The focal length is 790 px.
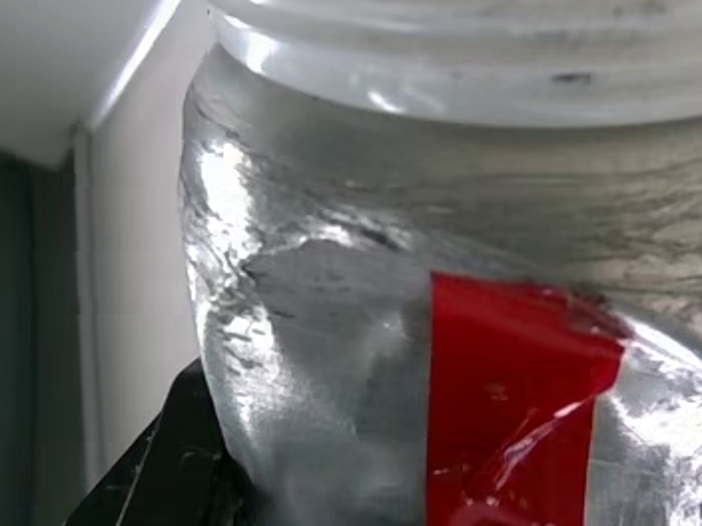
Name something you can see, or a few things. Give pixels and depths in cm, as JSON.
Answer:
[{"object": "jar", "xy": [517, 403], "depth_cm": 5.4}]

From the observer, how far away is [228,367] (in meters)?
0.062

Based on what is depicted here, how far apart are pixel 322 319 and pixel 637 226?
0.023 metres

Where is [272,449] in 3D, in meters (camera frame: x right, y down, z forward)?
(-0.006, 0.015, 0.062)

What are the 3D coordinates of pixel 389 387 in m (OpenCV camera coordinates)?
(0.003, 0.009, 0.056)

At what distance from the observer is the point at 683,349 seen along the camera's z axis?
0.052 m

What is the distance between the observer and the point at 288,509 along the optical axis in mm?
64

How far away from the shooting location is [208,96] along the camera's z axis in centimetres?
6.3

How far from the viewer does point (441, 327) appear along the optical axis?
0.176 feet

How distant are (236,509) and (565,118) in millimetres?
43

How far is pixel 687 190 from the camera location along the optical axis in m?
0.052

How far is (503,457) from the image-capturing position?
5.5 cm

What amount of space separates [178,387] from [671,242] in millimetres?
48

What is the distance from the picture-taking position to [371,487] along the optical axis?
0.194ft

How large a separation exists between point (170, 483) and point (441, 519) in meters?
0.024
